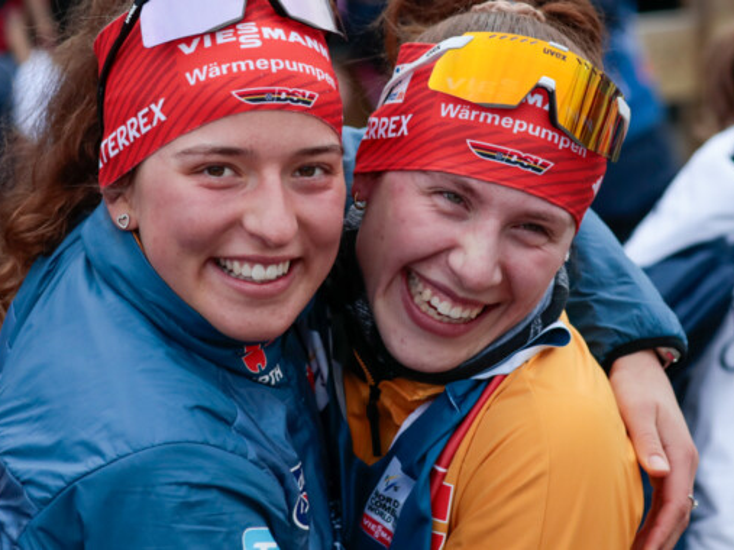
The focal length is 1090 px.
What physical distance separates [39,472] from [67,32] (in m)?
1.21

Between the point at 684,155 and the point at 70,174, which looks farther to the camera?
the point at 684,155

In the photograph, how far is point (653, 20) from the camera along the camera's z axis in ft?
26.9

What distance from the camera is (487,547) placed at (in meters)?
2.03

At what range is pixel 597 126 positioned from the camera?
224cm

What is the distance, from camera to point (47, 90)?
2485 mm

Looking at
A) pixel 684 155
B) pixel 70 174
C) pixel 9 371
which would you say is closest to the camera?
pixel 9 371

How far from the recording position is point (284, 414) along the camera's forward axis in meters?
2.09

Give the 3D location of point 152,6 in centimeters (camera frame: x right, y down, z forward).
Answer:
(-41, -51, 205)

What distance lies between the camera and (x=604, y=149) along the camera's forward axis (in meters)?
2.28

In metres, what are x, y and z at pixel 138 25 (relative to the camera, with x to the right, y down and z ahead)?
(-0.45, -0.49, 2.10)

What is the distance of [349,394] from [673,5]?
7.27 meters

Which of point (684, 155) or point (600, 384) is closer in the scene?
point (600, 384)

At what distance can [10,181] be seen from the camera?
267cm

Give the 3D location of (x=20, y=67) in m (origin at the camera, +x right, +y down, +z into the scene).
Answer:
(-1.41, -0.85, 4.37)

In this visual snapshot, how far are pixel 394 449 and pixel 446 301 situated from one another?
0.33m

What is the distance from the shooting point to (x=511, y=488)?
6.64 feet

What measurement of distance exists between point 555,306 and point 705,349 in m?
0.81

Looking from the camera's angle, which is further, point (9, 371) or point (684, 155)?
point (684, 155)

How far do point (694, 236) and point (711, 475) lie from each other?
0.68 metres

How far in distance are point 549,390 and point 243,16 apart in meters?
0.93

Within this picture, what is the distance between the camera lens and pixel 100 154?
2167 millimetres

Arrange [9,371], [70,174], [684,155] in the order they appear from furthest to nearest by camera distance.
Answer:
[684,155]
[70,174]
[9,371]
